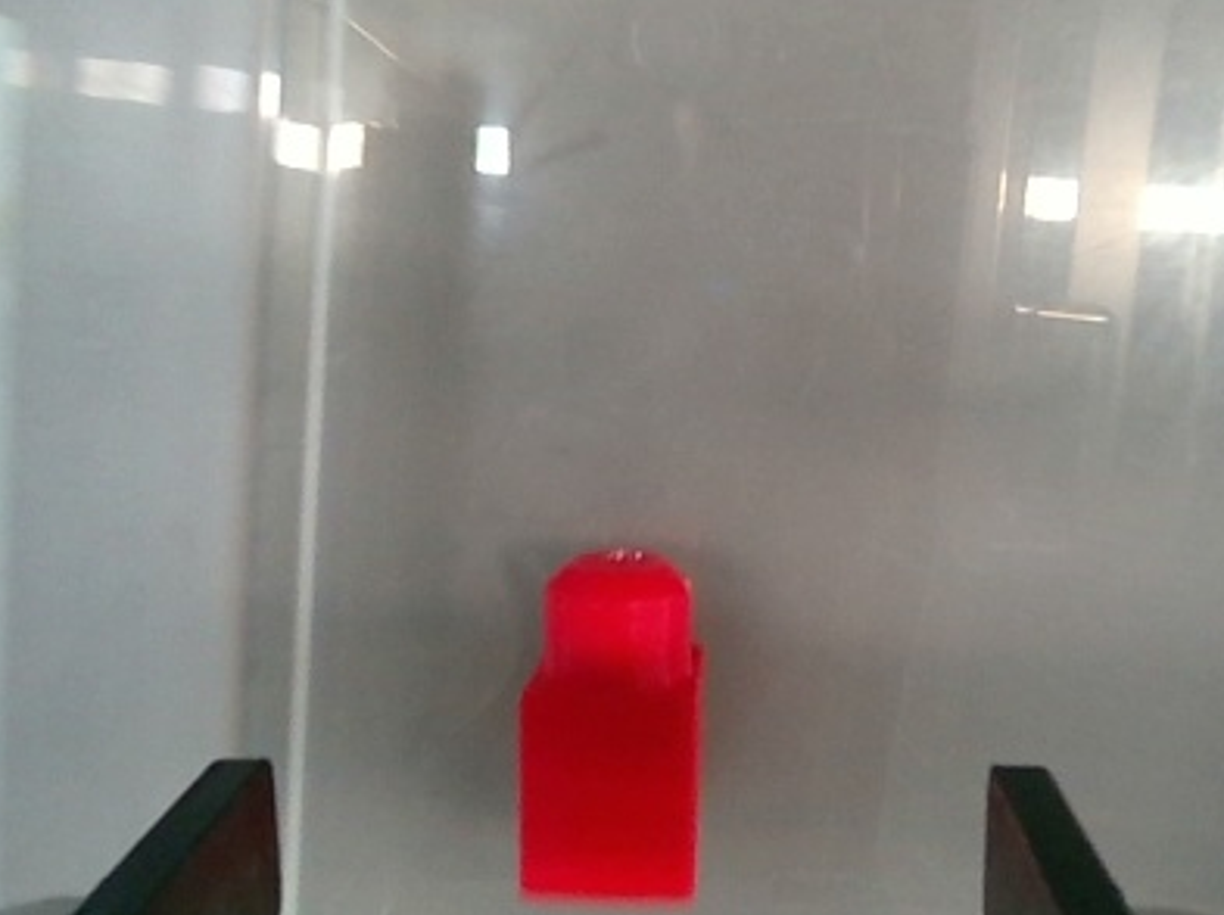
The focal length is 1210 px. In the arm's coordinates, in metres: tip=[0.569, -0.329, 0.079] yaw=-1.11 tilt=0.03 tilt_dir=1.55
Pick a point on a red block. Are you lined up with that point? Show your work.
Red block: at (612, 708)
Spot straight below the gripper: (653, 730)
Gap right in the picture: about -0.007 m
Gap up in the picture: about 0.004 m
Picture right, in the arm's axes = (cos(yaw), sin(yaw)) = (cos(-1.11), sin(-1.11)) = (0.445, -0.896)
Picture up, in the arm's axes = (-sin(yaw), cos(yaw)) = (0.896, 0.445)
Move = gap right * picture right + gap up * picture up = -0.007 * (0.445, -0.896) + 0.004 * (0.896, 0.445) = (0.000, 0.008) m
Target = tip + move = (0.569, -0.329) + (0.000, 0.008) = (0.569, -0.321) m
Distance to move = sqrt(0.000^2 + 0.008^2) = 0.008 m
Lined up (within 0.02 m)? 0.008 < 0.02, so yes
